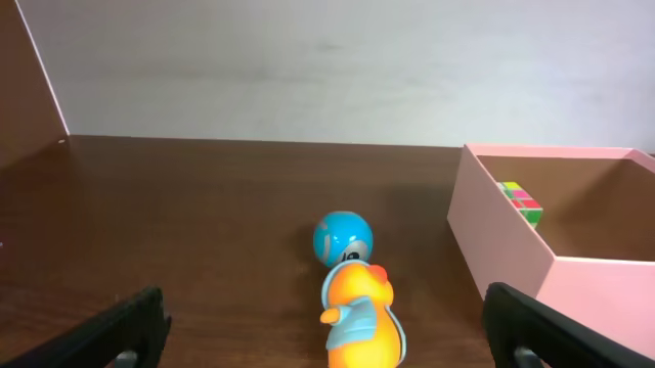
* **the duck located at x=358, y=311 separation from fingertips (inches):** 6
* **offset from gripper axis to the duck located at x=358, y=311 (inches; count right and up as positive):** 1, -5
